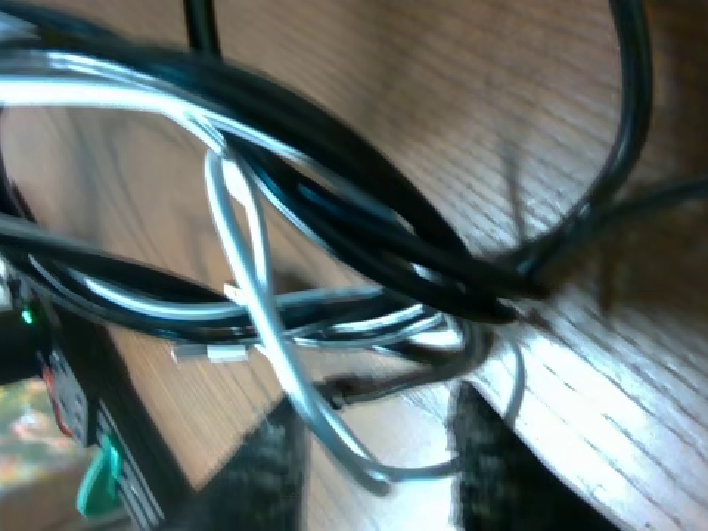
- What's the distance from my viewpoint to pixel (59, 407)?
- 0.377m
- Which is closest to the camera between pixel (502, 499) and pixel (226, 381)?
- pixel (502, 499)
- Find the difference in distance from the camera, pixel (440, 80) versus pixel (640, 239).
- 0.028m
